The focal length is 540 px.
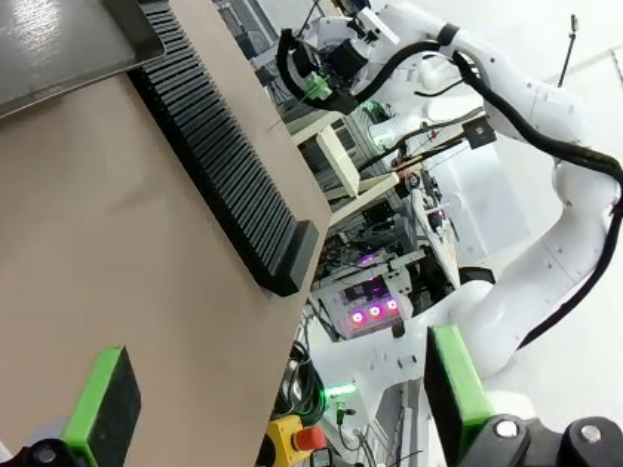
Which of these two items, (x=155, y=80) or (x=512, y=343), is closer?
(x=155, y=80)

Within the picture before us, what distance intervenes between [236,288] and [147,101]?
0.263m

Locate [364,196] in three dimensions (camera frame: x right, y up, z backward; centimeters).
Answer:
(21.7, 15.0, -220.2)

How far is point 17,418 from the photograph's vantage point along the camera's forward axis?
1.077 feet

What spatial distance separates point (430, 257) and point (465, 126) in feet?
3.012

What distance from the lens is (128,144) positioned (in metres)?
0.578

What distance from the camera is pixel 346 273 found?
3013 mm

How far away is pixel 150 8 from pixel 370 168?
6.094 ft

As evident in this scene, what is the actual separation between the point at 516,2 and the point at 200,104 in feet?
12.134

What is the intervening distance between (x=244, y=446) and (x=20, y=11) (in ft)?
1.655

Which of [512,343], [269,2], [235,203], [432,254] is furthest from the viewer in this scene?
[269,2]

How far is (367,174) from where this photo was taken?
248.1 cm

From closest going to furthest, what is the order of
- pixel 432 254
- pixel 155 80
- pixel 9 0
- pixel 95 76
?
pixel 9 0 < pixel 95 76 < pixel 155 80 < pixel 432 254

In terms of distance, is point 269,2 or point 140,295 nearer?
point 140,295

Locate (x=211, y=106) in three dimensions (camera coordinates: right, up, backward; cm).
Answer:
(-14.6, 18.7, -76.5)

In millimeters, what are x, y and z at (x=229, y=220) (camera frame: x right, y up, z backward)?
(-107, 17, -697)

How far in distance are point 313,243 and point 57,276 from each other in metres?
0.517

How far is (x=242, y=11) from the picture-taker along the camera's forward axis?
11.814ft

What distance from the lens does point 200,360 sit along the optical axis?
554 millimetres

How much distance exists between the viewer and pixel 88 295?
1.451 ft

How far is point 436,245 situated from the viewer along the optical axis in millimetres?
2630

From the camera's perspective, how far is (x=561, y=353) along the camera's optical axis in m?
3.257

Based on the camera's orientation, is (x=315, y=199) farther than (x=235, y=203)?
Yes
